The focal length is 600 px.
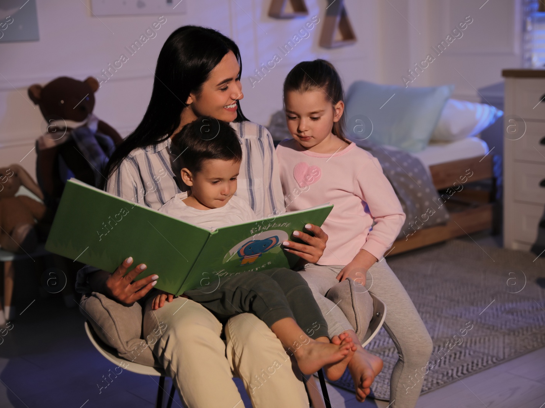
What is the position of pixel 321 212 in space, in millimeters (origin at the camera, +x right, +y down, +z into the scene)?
(103, 17, 1249)

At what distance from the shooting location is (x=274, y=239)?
1.25 metres

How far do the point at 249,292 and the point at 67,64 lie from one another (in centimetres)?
203

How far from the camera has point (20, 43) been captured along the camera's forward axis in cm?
271

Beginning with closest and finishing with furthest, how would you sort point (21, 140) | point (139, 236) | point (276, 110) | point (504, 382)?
point (139, 236) < point (504, 382) < point (21, 140) < point (276, 110)

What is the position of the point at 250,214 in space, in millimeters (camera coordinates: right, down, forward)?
(-52, 26, 1437)

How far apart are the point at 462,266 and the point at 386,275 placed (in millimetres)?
1576

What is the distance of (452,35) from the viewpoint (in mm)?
3784

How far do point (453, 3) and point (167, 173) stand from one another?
2880 millimetres

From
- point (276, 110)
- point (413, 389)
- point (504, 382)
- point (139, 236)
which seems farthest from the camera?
point (276, 110)

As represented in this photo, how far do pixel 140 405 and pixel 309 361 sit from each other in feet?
2.90

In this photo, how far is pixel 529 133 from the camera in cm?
289

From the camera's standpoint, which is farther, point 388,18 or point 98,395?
point 388,18

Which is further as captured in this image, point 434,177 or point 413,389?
point 434,177

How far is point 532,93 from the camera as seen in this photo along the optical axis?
2831 mm

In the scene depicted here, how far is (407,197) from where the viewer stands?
2.80m

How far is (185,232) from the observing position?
1.10 metres

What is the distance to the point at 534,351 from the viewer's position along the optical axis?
2017 millimetres

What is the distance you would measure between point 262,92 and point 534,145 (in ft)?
4.92

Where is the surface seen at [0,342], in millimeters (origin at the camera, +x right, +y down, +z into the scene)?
(-1055, 538, 2342)

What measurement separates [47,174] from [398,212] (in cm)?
175

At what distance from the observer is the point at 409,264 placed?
2947 millimetres
